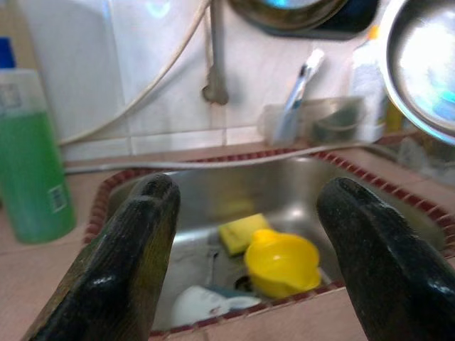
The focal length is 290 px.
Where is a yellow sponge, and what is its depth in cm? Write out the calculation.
Location: (236, 234)
Endpoints: (223, 241), (269, 226)
Size in the image = √((269 − 223)² + (241 − 226)²) = 48 px
Physical size ≈ 9.5 cm
Depth = focal length × physical size / size in the image = 290 × 9.5 / 48 = 57.4 cm
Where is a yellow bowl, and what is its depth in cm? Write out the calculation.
Location: (281, 261)
Endpoints: (246, 263), (318, 263)
Size in the image = 318 − 246 = 72 px
Physical size ≈ 10.5 cm
Depth = focal length × physical size / size in the image = 290 × 10.5 / 72 = 42.3 cm
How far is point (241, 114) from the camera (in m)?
0.601
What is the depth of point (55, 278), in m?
0.255
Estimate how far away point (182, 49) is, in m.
0.471
